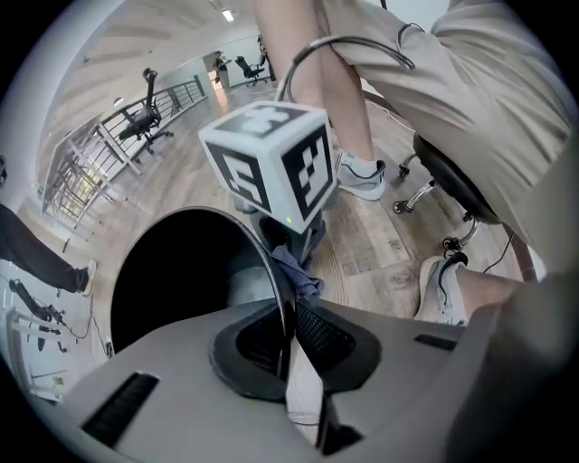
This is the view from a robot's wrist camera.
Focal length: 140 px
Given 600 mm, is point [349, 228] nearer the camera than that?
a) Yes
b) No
a

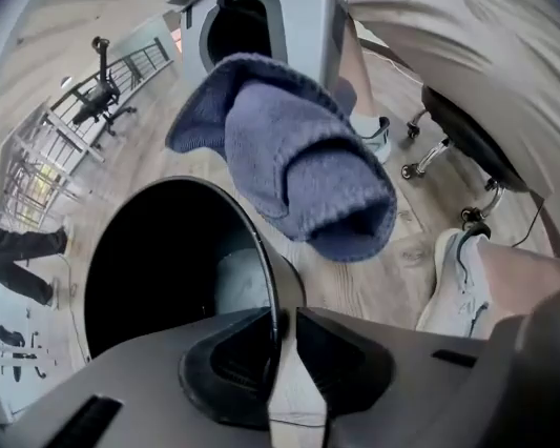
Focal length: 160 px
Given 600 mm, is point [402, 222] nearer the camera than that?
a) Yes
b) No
a

